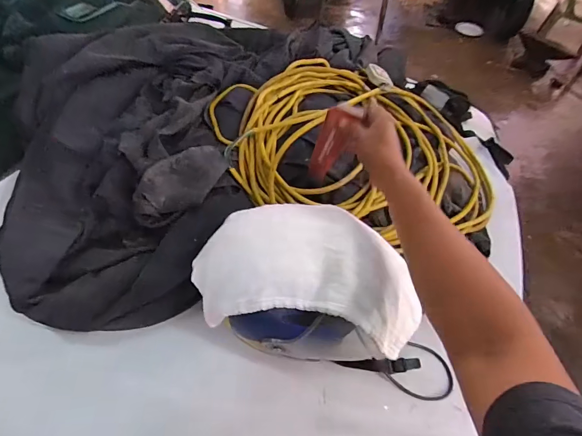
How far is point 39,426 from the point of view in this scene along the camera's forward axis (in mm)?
568

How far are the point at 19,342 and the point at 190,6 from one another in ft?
4.021

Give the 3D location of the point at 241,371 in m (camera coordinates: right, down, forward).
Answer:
(-0.088, 0.271, 0.626)

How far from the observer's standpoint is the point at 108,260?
643mm

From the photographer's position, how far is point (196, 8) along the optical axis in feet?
4.333

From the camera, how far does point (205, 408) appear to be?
60.2 centimetres

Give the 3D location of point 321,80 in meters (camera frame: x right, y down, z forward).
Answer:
(0.073, -0.330, 0.848)

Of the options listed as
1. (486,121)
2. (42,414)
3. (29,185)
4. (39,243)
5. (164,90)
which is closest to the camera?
(42,414)

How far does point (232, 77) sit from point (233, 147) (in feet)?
0.663

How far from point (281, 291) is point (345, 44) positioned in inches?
29.00

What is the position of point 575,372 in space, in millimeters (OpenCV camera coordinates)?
(1548, 842, 1925)

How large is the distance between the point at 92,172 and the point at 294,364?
1.765 ft

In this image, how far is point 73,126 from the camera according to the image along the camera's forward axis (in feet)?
2.373

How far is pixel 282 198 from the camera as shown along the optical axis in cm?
71.2

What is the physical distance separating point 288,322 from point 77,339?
0.410m

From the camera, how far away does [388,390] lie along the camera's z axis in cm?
63.7

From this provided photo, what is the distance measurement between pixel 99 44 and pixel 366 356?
0.893 metres

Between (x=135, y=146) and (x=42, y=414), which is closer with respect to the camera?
(x=42, y=414)

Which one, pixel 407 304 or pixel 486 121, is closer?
pixel 407 304

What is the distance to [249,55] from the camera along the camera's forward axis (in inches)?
34.35

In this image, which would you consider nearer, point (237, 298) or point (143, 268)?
point (237, 298)

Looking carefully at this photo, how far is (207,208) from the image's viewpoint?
2.254 feet

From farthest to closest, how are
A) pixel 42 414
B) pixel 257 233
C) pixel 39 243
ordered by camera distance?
pixel 39 243, pixel 42 414, pixel 257 233
